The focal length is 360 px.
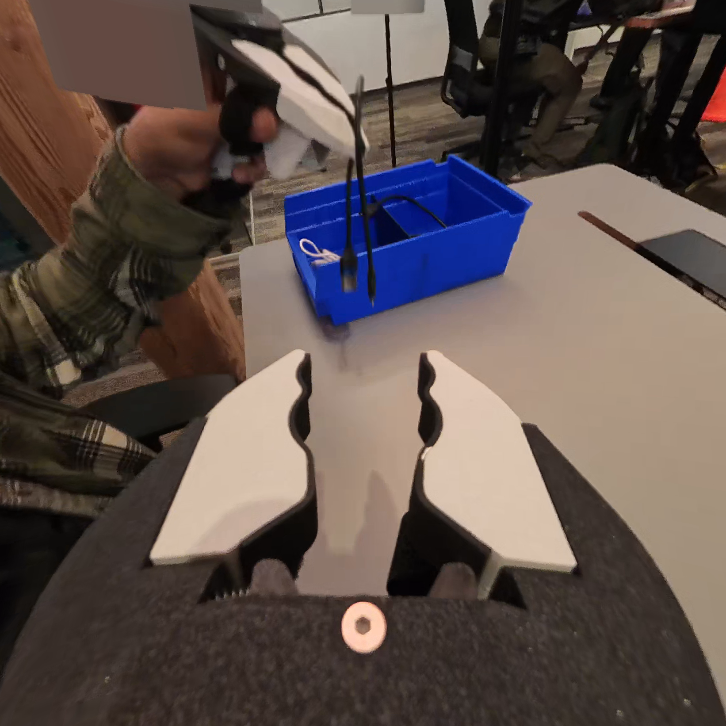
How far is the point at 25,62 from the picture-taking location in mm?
470

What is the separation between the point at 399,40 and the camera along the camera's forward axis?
420.3cm

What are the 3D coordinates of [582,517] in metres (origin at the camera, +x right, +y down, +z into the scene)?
(0.043, 0.030, 0.067)

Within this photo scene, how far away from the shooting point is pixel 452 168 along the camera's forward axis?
59.2cm

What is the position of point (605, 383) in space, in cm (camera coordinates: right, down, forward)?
(26.0, 2.3, 37.9)

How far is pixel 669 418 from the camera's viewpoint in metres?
0.342

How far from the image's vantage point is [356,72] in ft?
14.090

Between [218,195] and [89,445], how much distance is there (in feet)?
0.873

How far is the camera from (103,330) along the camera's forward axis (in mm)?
373

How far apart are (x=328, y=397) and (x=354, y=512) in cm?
13.8

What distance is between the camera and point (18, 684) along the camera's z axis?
0.146 ft

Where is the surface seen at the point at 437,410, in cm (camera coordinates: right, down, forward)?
(2.0, 1.3, 9.6)

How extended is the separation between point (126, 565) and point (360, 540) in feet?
0.890

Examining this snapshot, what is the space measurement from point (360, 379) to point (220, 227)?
0.211 m

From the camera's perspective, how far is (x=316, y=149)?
0.275 m

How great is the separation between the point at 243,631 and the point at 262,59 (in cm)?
28.6

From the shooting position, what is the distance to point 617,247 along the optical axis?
1.784ft
